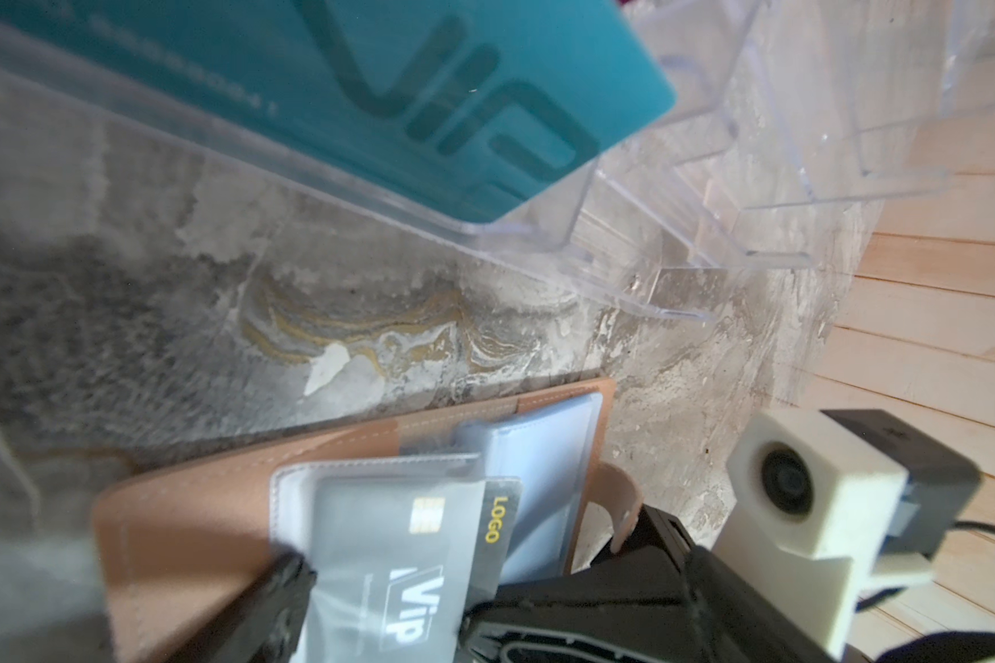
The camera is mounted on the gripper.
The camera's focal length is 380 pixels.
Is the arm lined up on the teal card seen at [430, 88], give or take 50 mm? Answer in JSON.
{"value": false}
